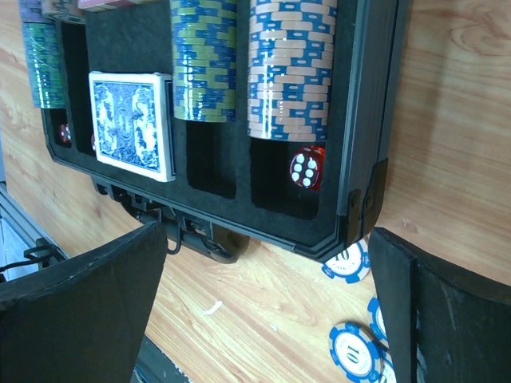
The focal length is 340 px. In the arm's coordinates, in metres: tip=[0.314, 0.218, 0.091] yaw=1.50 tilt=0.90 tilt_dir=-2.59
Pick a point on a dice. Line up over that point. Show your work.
Dice: at (305, 171)
Going straight down, the gripper lands at: (297, 218)
Gap right in the picture ≈ 0.003 m
Gap up in the picture ≈ 0.023 m
Picture right, in the arm's axes = (cos(yaw), sin(yaw)) = (cos(1.50), sin(1.50)) = (0.071, 0.997)
Picture up, in the arm's axes = (-sin(yaw), cos(yaw)) = (-0.997, 0.071)
Move = gap right × picture right + gap up × picture up = 0.003 × (0.071, 0.997) + 0.023 × (-0.997, 0.071) = (-0.023, 0.005) m
Goal = tip + move = (0.314, 0.218) + (-0.023, 0.005) = (0.291, 0.223) m
Distance to move = √((-0.023)² + 0.005²) = 0.024 m
Lined up to begin with (within 0.02 m)? 0.024 ≥ 0.02, so no
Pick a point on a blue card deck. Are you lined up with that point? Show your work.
Blue card deck: at (129, 105)
Going straight down, the gripper lands at: (297, 218)
Gap right in the picture ≈ -0.123 m
Gap up in the picture ≈ 0.059 m
Picture right, in the arm's axes = (cos(yaw), sin(yaw)) = (cos(1.50), sin(1.50)) = (0.071, 0.997)
Picture up, in the arm's axes = (-sin(yaw), cos(yaw)) = (-0.997, 0.071)
Move = gap right × picture right + gap up × picture up = -0.123 × (0.071, 0.997) + 0.059 × (-0.997, 0.071) = (-0.068, -0.118) m
Goal = tip + move = (0.314, 0.218) + (-0.068, -0.118) = (0.246, 0.100) m
Distance to move = √((-0.068)² + (-0.118)²) = 0.136 m
Lined up (within 0.02 m)? 0.136 ≥ 0.02, so no
